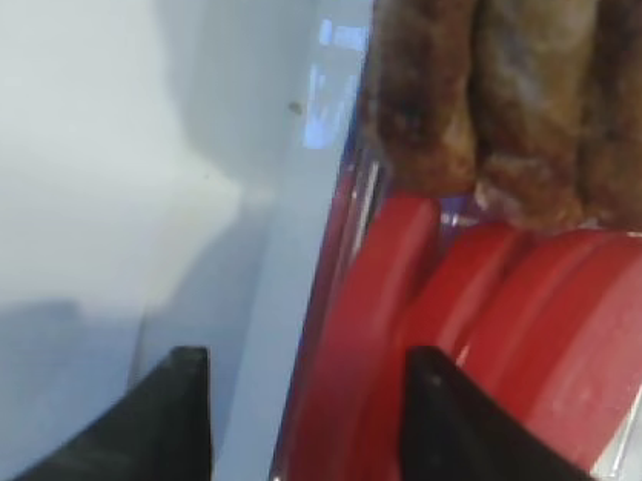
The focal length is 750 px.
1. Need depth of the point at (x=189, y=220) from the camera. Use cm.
17.7 cm.
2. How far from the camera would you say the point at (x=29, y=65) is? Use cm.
16.3 cm.
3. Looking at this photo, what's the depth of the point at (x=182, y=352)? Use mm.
114 mm.
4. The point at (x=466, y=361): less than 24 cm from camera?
Yes.
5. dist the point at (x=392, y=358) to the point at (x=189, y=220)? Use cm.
6.8 cm.
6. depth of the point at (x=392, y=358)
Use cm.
13.1 cm.
